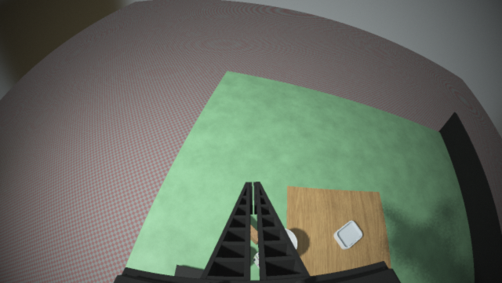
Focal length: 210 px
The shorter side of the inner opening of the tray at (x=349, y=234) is 5 centimeters.
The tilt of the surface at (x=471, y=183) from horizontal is 90°.
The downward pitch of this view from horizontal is 51°.
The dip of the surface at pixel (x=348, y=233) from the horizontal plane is 0°.
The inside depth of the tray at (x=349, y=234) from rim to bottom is 1 centimeter.
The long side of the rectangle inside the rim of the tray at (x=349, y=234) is 7 centimeters.
